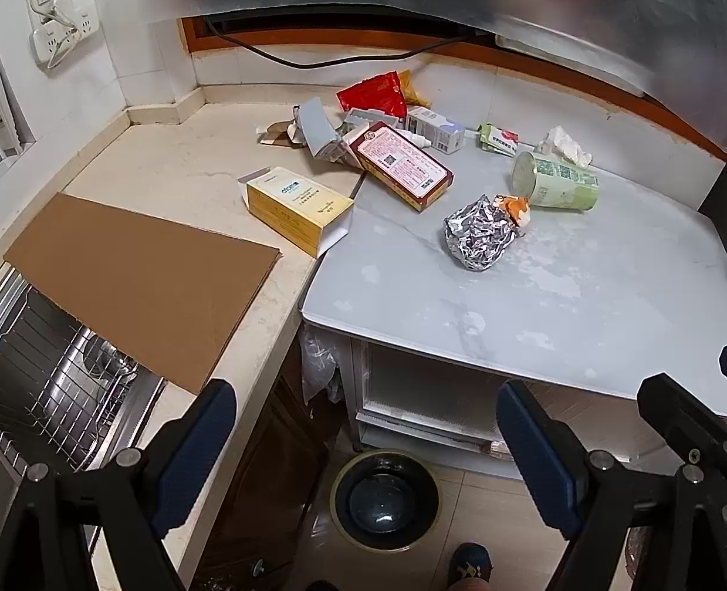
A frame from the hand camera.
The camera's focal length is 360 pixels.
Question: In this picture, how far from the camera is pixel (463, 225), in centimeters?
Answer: 33.6 centimeters or so.

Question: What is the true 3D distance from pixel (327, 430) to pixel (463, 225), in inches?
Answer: It's about 22.2 inches.

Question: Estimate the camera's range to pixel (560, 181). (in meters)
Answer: Roughly 0.353 meters.

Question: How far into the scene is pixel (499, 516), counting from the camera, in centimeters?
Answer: Pixel (499, 516) sits about 76.1 centimeters away.

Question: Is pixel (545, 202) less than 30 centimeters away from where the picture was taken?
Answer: No

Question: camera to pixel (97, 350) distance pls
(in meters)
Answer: It's 0.412 meters away.

